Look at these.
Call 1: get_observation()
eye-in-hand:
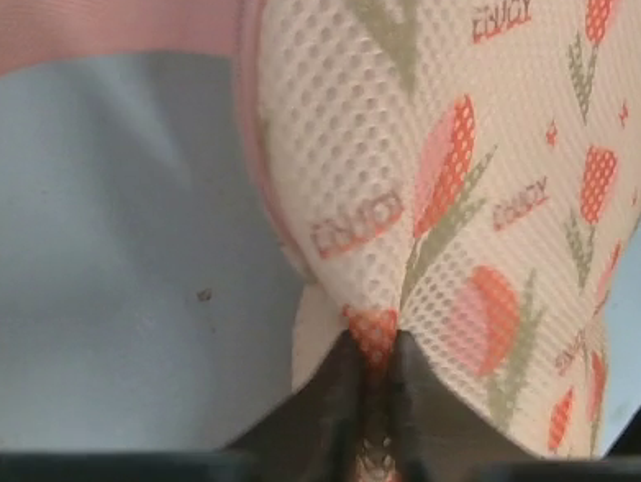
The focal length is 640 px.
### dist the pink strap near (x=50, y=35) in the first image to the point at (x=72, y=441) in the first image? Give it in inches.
3.8

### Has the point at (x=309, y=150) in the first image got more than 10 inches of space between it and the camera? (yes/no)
No.

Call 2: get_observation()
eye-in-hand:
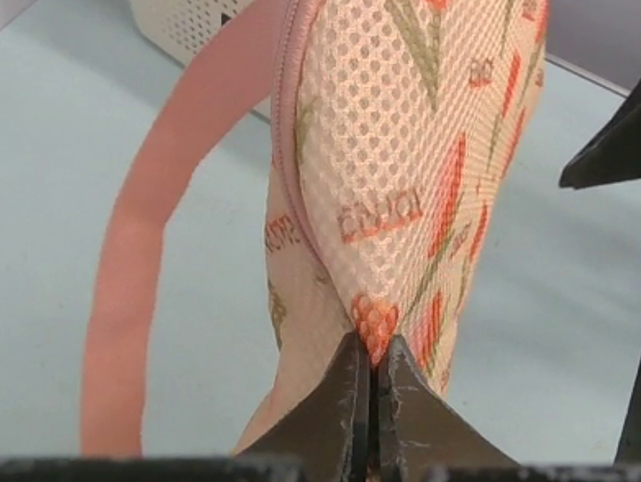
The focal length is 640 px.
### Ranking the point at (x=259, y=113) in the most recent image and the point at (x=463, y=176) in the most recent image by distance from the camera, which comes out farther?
point at (x=259, y=113) in the most recent image

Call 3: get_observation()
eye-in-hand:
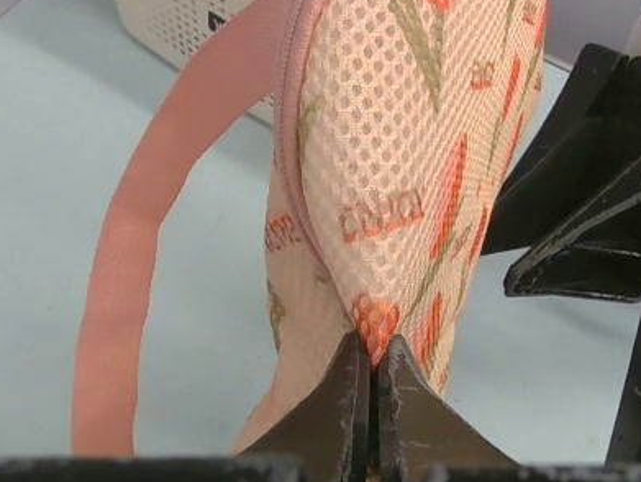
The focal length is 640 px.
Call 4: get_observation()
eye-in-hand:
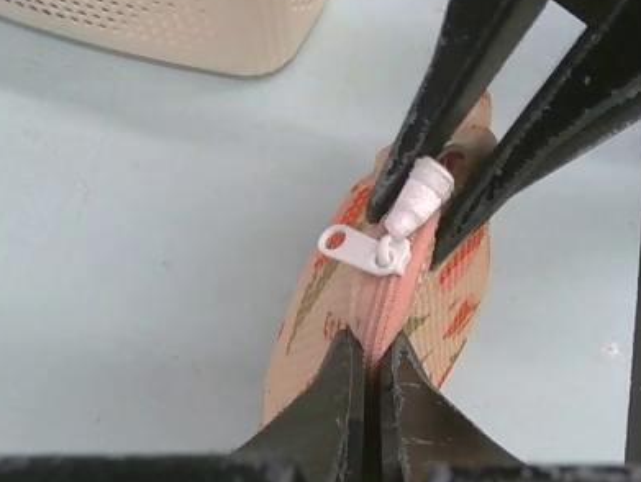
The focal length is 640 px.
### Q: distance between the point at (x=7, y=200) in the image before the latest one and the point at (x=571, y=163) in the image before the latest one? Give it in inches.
18.9

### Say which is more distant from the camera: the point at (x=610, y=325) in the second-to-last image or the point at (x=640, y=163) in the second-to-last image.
point at (x=610, y=325) in the second-to-last image

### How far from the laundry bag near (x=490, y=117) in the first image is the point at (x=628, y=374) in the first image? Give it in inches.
9.4

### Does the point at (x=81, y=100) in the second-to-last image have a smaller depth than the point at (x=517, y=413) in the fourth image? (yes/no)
No.

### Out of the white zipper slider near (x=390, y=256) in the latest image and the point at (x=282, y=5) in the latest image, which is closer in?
white zipper slider near (x=390, y=256) in the latest image

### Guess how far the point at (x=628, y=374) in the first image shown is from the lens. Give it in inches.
12.7

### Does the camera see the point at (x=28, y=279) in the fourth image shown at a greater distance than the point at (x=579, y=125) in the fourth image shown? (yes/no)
Yes.

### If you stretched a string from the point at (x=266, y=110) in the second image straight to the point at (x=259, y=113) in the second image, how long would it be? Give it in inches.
0.3

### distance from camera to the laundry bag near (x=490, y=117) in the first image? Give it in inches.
5.7

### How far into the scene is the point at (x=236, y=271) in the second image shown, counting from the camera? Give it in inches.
22.3

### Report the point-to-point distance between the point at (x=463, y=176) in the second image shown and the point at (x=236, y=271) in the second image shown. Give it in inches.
16.8

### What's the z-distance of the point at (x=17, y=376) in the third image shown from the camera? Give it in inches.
19.9

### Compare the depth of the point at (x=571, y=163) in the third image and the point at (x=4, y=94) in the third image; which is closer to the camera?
point at (x=571, y=163) in the third image

